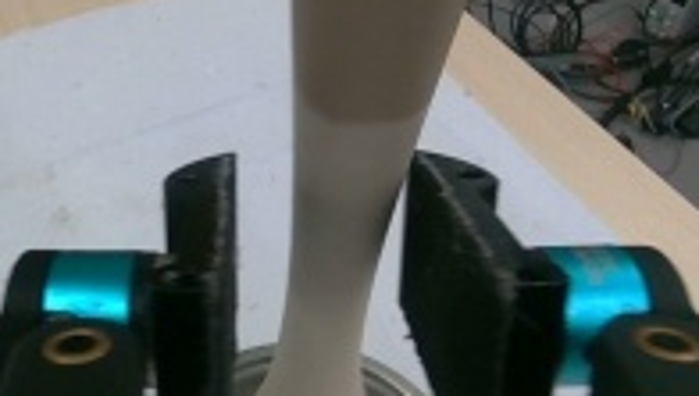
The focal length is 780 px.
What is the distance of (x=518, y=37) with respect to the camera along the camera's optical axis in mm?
1715

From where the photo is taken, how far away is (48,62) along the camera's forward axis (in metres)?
0.501

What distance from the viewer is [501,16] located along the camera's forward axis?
1.763 meters

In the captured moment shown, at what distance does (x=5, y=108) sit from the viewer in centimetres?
46.8

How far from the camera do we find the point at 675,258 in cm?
44.3

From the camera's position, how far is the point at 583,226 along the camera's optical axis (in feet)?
1.463

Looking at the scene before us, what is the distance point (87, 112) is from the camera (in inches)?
18.63

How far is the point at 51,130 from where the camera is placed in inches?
18.08

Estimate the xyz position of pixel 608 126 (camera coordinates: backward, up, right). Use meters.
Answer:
(-1.534, 0.135, 0.478)

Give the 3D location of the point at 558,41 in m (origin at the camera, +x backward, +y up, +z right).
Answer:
(-1.709, 0.332, 0.433)

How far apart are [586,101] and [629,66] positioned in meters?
0.147

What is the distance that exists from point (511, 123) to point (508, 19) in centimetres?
131.6

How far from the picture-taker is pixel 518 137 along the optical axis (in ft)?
1.636

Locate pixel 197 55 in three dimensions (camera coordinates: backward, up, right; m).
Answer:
(-0.517, 0.097, -0.103)

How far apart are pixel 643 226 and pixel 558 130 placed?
0.087 meters

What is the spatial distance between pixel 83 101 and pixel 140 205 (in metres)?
0.098

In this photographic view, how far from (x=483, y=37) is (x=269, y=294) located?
278 mm
